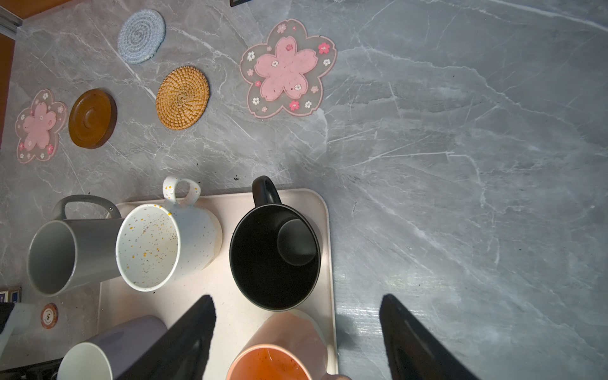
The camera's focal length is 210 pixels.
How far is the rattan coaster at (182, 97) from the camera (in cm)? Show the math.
Physical span ≈ 10.7 cm
Edge pixels: (167, 127), (197, 68)
Apparent span = √((197 - 167)² + (127 - 68)²) = 66 px
Depth = focal length · physical span / apparent span = 210 · 10.7 / 66 = 34.0 cm
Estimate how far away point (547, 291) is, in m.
0.23
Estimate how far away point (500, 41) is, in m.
0.27
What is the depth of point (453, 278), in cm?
24.7
